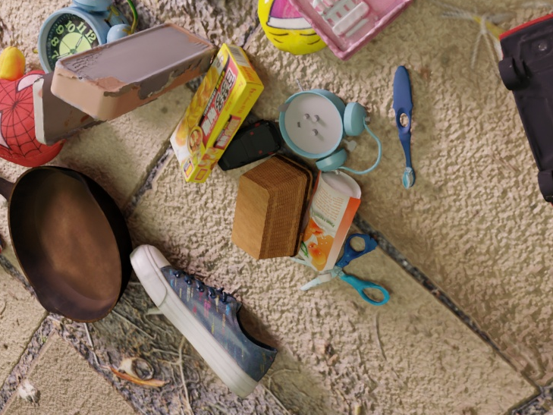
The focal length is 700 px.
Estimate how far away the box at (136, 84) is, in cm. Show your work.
Edge pixels: (34, 122), (215, 47)
Real span ≈ 20.8 cm
Apparent span = √((215 − 34)² + (122 − 47)²) = 196 px
Depth = focal length × real span ÷ apparent span = 700 × 20.8 ÷ 196 = 74.3 cm
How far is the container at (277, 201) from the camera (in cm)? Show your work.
Edge pixels: (273, 155), (273, 258)
Real span ≈ 11.6 cm
Apparent span = 258 − 155 = 103 px
Depth = focal length × real span ÷ apparent span = 700 × 11.6 ÷ 103 = 78.8 cm
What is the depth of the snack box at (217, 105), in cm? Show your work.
Edge pixels: (248, 57), (183, 175)
Real span ≈ 15.5 cm
Apparent span = √((248 − 183)² + (175 − 57)²) = 135 px
Depth = focal length × real span ÷ apparent span = 700 × 15.5 ÷ 135 = 80.4 cm
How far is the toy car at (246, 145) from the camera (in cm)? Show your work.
Edge pixels: (218, 162), (281, 136)
Real span ≈ 7.9 cm
Apparent span = √((281 − 218)² + (162 − 136)²) = 68 px
Depth = focal length × real span ÷ apparent span = 700 × 7.9 ÷ 68 = 81.3 cm
